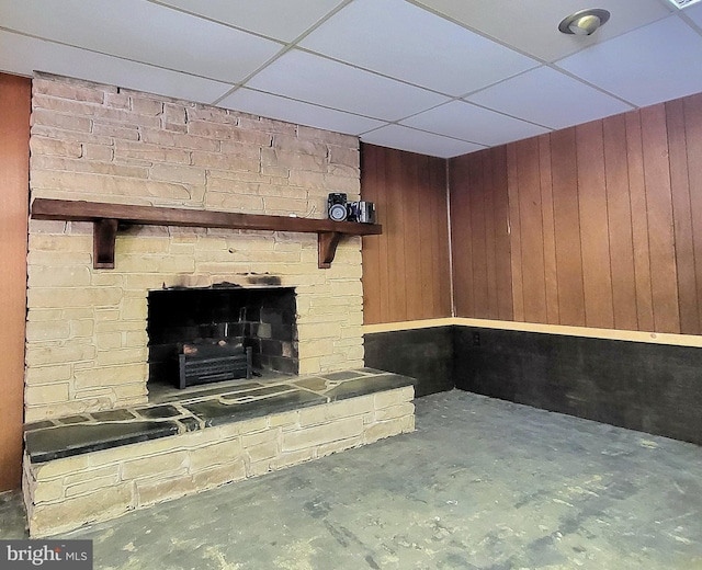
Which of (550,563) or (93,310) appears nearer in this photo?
(550,563)

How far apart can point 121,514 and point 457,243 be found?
3.69 meters

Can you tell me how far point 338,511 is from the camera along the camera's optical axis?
7.41ft

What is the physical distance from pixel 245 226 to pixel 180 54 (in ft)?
3.50

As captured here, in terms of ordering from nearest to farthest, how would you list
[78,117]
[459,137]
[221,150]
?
1. [78,117]
2. [221,150]
3. [459,137]

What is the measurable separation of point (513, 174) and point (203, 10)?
3085mm

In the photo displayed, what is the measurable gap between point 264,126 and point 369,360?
2122 millimetres

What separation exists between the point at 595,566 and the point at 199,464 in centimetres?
193

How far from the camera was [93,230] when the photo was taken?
274 centimetres

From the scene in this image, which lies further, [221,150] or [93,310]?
[221,150]

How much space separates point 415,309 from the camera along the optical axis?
14.7 ft

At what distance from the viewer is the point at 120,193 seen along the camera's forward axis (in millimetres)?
2844

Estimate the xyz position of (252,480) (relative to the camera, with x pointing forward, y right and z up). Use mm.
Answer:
(2645, -566, -1130)

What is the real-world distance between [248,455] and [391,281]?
215cm

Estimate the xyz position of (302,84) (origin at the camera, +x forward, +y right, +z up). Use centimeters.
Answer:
(286, -30, 125)

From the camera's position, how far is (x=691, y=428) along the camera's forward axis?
10.2 ft

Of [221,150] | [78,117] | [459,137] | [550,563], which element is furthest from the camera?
[459,137]

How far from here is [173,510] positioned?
2311 mm

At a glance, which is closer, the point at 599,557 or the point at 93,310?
the point at 599,557

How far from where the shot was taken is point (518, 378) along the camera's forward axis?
13.6ft

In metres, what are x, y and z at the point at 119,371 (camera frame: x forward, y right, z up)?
(2.80, -1.42, -0.53)

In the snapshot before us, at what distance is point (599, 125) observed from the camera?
3.59m

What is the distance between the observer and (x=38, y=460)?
2055 mm
